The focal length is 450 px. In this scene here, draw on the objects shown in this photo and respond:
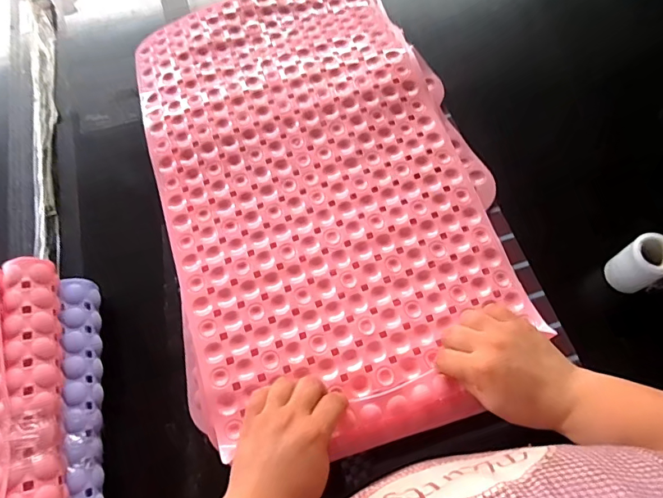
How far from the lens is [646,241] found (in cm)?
48.8

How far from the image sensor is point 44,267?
18.99 inches

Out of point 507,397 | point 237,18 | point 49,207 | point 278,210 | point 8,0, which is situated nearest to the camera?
point 507,397

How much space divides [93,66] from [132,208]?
0.236m

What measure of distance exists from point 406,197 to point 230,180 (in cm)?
22.0

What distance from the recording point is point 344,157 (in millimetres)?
574

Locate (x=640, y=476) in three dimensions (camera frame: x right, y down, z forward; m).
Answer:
(0.168, 0.124, 0.235)

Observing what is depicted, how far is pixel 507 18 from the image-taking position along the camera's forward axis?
0.759m

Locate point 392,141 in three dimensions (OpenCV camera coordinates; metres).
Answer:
(0.079, -0.136, 0.585)

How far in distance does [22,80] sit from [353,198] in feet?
1.885

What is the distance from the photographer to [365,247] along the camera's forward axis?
1.708ft

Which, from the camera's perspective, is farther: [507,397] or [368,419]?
[368,419]

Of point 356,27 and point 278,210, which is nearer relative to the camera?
point 278,210

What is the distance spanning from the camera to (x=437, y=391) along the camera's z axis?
1.479 ft

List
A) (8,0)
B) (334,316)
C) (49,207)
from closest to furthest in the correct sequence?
(334,316) → (49,207) → (8,0)

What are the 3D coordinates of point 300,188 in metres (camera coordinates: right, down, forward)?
(-0.038, -0.074, 0.560)

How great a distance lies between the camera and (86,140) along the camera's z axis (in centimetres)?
66.3

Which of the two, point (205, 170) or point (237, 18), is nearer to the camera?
point (205, 170)

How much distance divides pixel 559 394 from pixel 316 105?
17.40 inches

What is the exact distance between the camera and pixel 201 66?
2.143ft

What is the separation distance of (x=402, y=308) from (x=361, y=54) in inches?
14.50

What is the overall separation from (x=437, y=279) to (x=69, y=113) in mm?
591

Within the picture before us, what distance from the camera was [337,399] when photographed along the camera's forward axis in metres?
0.398
